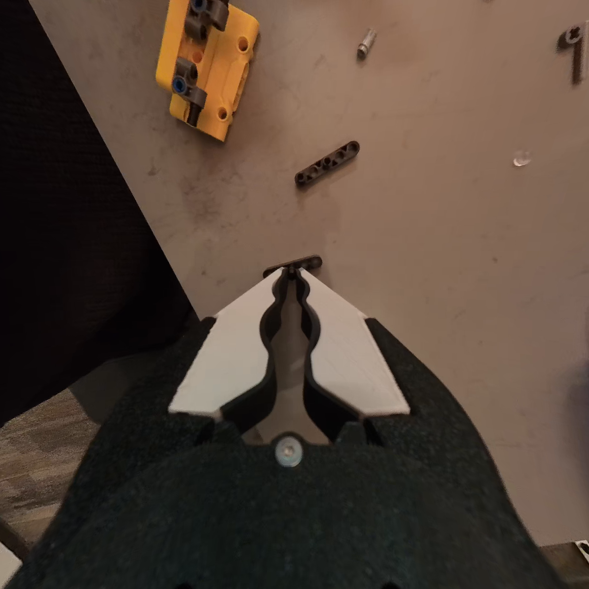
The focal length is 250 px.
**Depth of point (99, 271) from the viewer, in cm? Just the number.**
17.9

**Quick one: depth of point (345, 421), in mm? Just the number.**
68

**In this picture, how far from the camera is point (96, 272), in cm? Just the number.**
17.9

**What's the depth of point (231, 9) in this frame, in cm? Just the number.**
12.1

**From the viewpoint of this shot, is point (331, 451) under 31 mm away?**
no

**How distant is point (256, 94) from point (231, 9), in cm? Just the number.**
3.4

